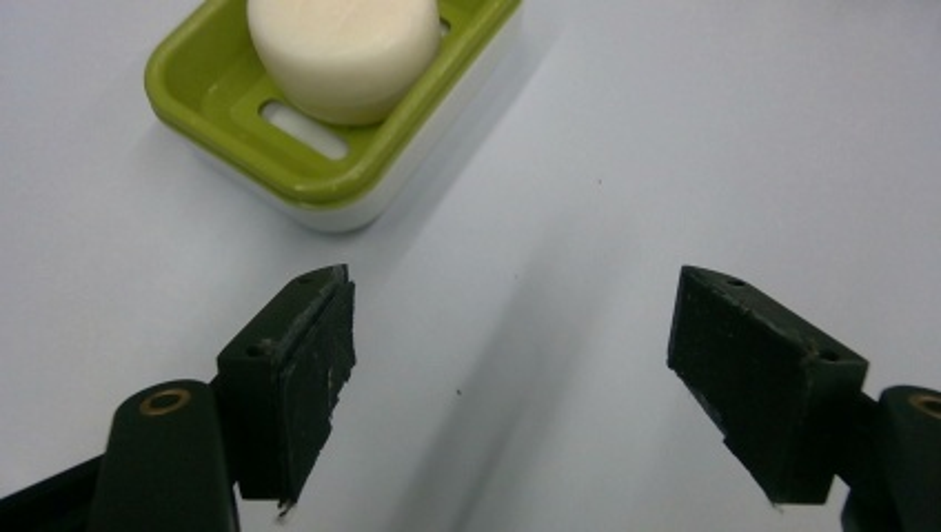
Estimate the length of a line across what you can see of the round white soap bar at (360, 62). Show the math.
Actual size ≈ 5.6 cm
Edges: (262, 62), (429, 62)
Size in pixels = 429 − 262 = 167 px
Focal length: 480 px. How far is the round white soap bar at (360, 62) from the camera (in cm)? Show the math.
Depth = focal length × actual size ÷ size in pixels = 480 × 5.6 ÷ 167 = 16.1 cm
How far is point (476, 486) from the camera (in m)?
0.159
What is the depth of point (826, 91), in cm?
20.7
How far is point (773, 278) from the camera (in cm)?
18.1
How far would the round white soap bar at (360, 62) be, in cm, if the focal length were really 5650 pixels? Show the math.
Depth = focal length × actual size ÷ size in pixels = 5650 × 5.6 ÷ 167 = 189.5 cm
